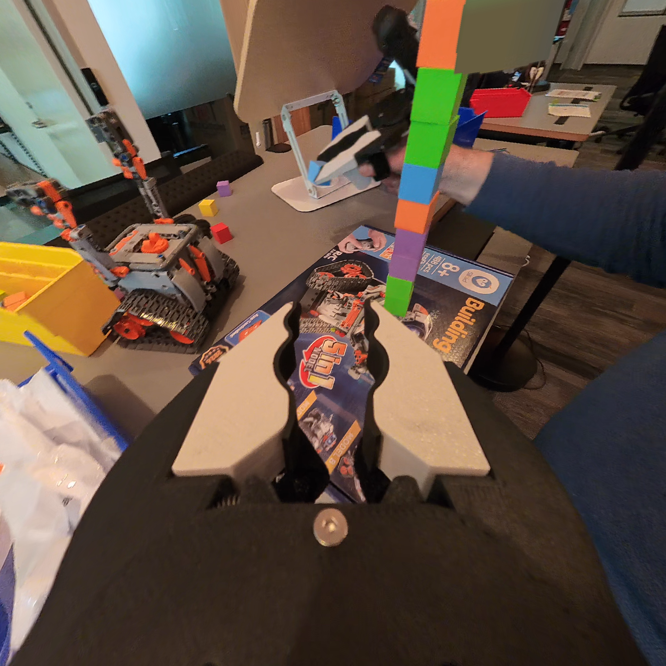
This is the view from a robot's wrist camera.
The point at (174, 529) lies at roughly 4.9 centimeters from the camera.
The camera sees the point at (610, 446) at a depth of 19.2 centimeters.
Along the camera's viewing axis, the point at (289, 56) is 42.4 centimeters out.
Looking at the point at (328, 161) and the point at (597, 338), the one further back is the point at (597, 338).
